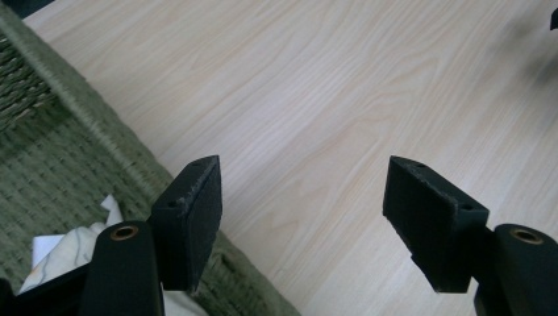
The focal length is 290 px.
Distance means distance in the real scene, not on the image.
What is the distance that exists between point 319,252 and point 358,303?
0.050 meters

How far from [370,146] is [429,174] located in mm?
197

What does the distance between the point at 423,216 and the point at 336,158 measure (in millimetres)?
190

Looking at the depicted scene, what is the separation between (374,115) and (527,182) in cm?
15.6

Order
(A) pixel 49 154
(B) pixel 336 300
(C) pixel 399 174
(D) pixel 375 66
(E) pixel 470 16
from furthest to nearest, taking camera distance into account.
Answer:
(E) pixel 470 16 → (D) pixel 375 66 → (A) pixel 49 154 → (B) pixel 336 300 → (C) pixel 399 174

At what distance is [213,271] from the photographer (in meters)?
0.122

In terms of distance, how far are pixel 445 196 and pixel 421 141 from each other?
0.231 meters

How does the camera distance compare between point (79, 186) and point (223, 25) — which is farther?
point (223, 25)

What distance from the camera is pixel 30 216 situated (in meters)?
0.234

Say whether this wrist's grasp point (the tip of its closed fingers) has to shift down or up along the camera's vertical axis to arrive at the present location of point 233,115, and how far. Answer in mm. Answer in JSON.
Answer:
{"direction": "up", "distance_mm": 49}

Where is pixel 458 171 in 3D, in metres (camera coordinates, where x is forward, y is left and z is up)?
(0.271, -0.171, -0.013)

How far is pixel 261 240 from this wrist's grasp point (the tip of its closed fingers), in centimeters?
14.5

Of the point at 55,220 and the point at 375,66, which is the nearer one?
the point at 55,220

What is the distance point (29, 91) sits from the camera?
0.250 meters

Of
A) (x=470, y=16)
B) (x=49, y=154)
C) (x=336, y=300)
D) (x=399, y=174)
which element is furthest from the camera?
(x=470, y=16)

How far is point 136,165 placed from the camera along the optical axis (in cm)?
13.7

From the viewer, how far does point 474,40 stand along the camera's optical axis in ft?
1.080

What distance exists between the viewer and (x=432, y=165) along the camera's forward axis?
27.2cm

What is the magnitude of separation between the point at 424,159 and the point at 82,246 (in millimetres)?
297

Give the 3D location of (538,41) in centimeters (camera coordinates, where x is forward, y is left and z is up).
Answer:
(33.1, -30.3, 13.6)

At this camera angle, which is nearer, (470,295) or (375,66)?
(470,295)

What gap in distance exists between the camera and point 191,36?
1.017 feet

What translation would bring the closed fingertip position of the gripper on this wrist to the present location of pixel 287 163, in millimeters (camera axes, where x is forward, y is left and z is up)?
(152, 2, 2)

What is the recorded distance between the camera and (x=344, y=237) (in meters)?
0.245

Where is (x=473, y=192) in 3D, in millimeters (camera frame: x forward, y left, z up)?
(264, -181, -32)

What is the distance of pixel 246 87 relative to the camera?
29.1 centimetres

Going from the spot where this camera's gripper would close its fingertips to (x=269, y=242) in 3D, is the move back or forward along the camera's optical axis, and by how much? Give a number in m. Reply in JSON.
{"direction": "forward", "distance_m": 0.128}
